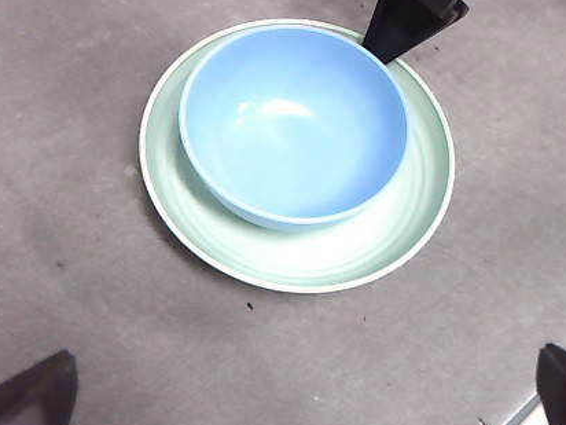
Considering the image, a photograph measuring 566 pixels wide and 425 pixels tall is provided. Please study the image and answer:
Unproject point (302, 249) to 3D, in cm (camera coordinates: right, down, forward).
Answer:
(1.3, 2.5, 41.1)

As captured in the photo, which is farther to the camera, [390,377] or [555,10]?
[555,10]

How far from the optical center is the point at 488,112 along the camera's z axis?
509 millimetres

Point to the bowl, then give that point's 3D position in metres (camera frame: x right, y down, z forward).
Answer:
(293, 125), at (0.008, -0.064, 0.462)

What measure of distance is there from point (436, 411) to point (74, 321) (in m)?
0.224

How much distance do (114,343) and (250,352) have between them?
0.081m

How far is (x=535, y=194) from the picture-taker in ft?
1.526

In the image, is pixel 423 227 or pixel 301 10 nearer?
pixel 423 227

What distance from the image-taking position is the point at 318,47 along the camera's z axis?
1.481 feet

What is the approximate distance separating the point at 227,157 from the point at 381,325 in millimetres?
155

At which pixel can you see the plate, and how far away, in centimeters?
(410, 208), 43.8 centimeters

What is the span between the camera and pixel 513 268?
16.85 inches

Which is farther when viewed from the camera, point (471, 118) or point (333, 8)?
point (333, 8)

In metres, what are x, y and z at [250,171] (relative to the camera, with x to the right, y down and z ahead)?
(-0.023, -0.029, 0.437)

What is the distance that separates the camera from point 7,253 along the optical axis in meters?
0.406

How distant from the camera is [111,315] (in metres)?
0.388

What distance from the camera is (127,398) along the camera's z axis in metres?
0.361

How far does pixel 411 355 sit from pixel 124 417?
0.571 feet

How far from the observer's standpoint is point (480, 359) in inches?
15.30
